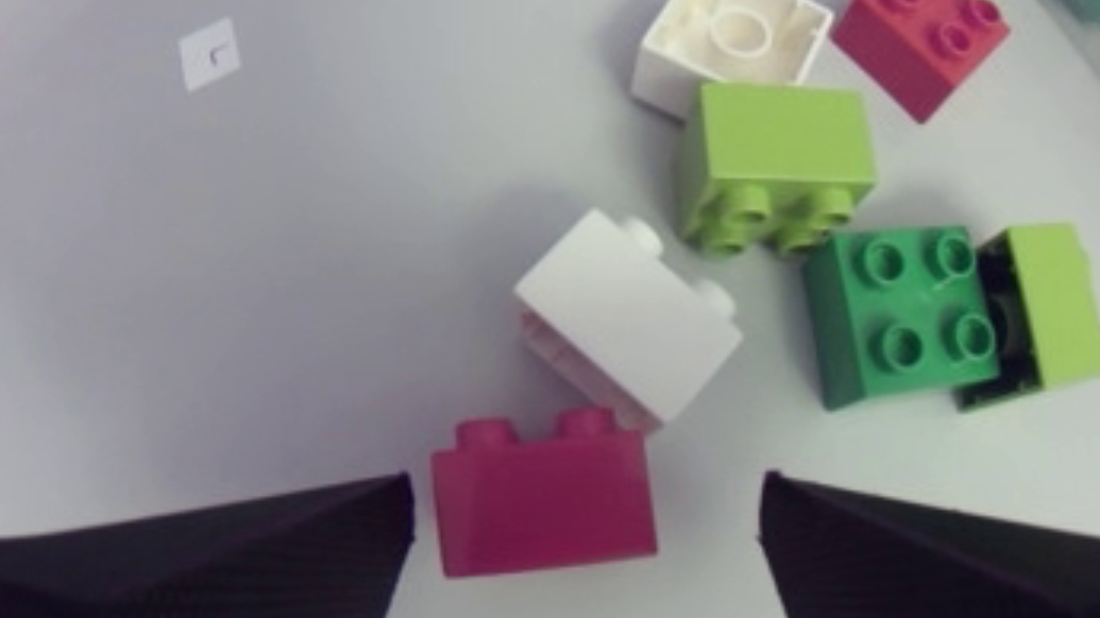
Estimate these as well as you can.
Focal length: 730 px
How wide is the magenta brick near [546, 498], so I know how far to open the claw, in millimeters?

19 mm.

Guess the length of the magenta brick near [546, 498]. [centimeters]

3.1 cm.

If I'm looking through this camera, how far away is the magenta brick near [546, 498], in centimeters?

10.2 cm.

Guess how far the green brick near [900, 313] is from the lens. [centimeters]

12.7 cm.

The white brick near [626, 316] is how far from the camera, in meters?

0.111 m.

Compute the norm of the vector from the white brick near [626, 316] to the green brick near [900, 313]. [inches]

2.1 in.

